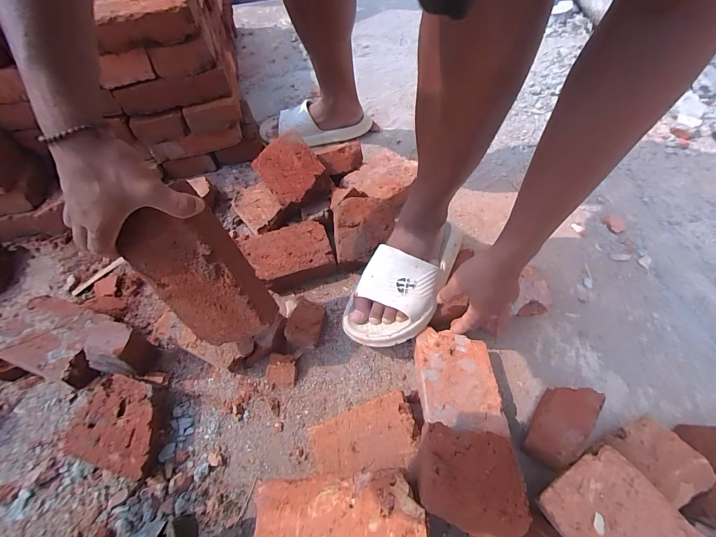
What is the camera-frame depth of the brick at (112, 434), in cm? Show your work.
Edge pixels: (139, 379), (100, 469)
Actual span across the line of sight ~ 13.2 cm
Span in pixels = sqrt((139 - 100)**2 + (469 - 379)**2) = 98 px
Focal length ~ 330 px
Depth = focal length * actual span / span in pixels = 330 * 13.2 / 98 = 44.4 cm
